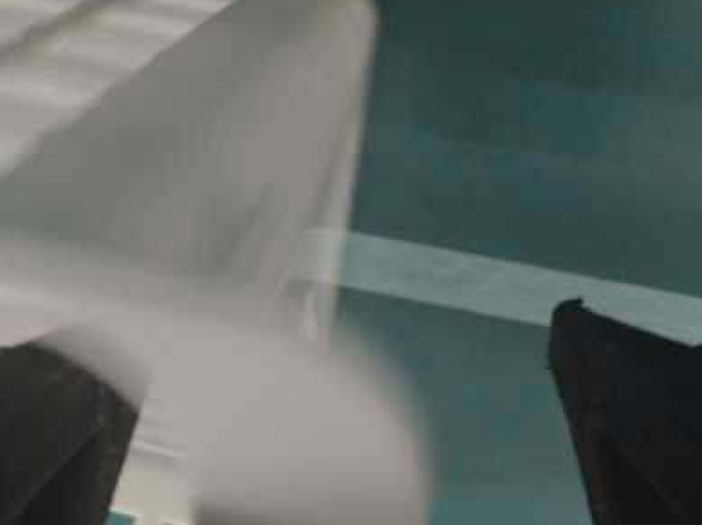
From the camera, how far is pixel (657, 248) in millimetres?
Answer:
199 millimeters.
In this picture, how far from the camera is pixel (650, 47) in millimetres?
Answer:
183 millimeters.
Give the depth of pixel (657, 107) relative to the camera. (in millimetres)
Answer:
187 millimeters.
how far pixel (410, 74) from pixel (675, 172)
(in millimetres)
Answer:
46 millimeters.
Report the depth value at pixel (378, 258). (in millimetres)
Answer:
210 millimeters.
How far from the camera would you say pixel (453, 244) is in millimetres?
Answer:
206 millimeters.
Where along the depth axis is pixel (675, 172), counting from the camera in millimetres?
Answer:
192 millimeters.
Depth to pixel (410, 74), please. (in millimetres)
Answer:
193 millimeters.
